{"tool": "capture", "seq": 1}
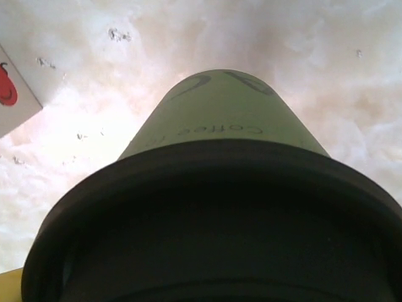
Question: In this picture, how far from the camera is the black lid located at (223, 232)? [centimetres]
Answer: 5.5

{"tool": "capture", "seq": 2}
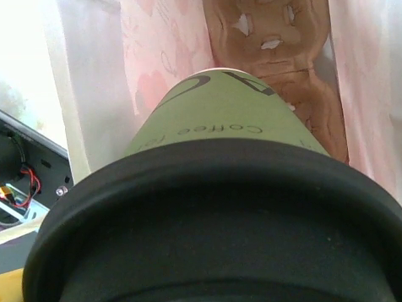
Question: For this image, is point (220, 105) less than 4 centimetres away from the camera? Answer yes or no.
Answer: No.

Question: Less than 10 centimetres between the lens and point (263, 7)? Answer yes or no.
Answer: No.

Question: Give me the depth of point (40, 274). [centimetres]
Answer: 6.5

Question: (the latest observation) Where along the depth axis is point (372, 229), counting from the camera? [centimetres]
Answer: 5.9

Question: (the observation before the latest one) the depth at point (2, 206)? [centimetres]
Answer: 27.5

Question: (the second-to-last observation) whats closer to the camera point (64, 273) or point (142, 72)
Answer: point (64, 273)

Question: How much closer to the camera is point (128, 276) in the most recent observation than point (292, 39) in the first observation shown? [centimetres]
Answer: 14.9

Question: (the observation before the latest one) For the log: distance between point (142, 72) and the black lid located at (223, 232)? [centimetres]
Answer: 18.1

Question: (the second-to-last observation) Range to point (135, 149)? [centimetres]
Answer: 7.9

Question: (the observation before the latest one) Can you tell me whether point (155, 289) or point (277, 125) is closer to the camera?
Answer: point (155, 289)

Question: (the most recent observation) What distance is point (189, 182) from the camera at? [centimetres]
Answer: 5.5

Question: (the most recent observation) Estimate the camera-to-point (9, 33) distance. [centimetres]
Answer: 42.5

